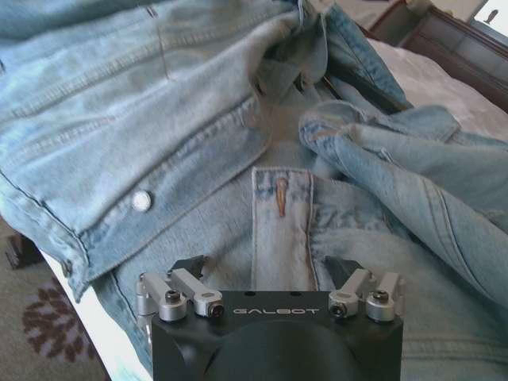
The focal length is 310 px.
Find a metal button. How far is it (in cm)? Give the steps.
Position in the image: (142, 200)
Edges: (132, 197), (152, 204)
Size in the image = sqrt((152 - 132)^2 + (204 - 197)^2) = 21 px
Real size ≈ 1.6 cm
Distance = focal length * real size / size in the image = 310 * 1.6 / 21 = 23.6 cm
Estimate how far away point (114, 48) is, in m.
0.26
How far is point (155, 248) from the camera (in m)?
0.23
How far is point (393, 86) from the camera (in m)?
0.43
